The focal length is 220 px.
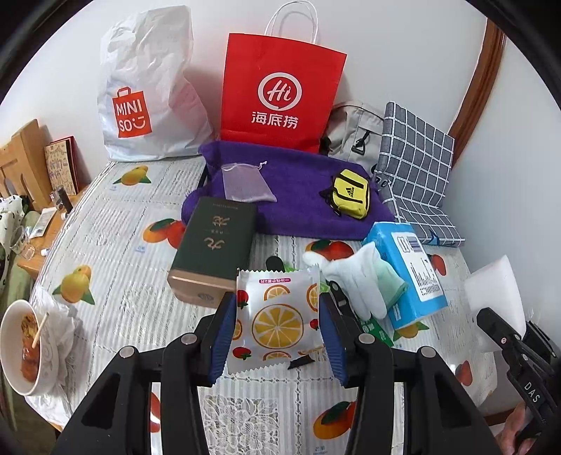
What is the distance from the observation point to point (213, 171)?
0.356 meters

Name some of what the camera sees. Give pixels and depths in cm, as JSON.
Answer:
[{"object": "table", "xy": [116, 223], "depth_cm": 27.7}, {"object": "fruit-print sachet", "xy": [275, 324], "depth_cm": 11.2}, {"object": "purple towel", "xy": [302, 195], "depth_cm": 38.9}, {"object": "dark green box", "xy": [216, 244], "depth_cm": 21.9}]

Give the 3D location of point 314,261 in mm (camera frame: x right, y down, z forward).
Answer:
(51, 25, 291)

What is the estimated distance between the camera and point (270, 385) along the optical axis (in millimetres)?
196

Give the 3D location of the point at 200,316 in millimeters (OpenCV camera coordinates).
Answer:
(-89, 85, 229)

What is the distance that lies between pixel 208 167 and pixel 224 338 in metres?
0.330

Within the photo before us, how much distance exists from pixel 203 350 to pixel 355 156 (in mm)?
500

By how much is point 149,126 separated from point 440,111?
2.620ft

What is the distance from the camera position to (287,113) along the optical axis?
0.385m

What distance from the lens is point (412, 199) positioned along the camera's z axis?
1.491 feet

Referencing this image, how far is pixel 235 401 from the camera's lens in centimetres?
17.7

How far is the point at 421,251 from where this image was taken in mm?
285

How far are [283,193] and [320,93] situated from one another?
0.226m

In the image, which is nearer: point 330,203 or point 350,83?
point 330,203

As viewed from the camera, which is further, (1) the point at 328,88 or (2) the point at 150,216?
(1) the point at 328,88

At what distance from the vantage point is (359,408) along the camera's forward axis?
0.044 metres

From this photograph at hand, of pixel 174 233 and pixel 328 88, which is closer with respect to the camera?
pixel 174 233

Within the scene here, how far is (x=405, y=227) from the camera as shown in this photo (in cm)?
30.9
